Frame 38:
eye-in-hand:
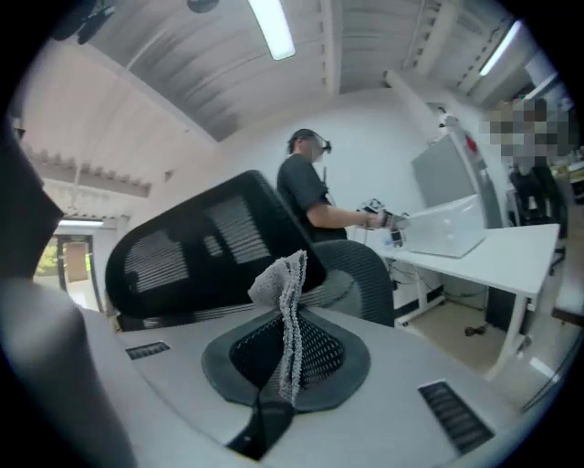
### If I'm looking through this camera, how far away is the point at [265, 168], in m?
2.126

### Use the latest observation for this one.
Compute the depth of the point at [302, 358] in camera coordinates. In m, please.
0.078

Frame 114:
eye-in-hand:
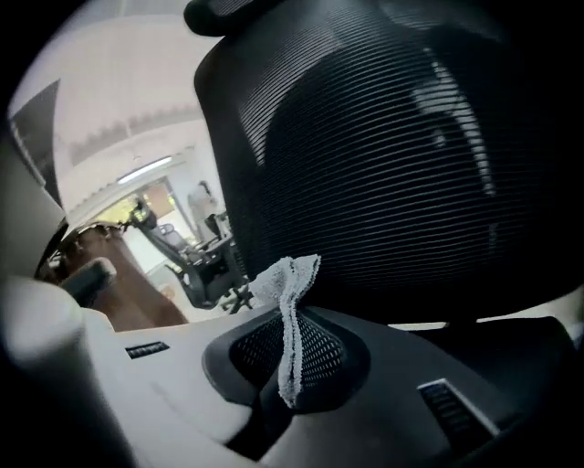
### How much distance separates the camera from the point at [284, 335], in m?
0.086

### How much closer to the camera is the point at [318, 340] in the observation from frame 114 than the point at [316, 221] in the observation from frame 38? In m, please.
0.640

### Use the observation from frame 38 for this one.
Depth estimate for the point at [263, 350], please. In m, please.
0.071

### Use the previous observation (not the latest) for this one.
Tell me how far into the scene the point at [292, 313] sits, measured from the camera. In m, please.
0.090

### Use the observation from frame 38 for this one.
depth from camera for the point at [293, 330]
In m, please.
0.085

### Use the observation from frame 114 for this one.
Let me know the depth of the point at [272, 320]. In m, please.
0.082

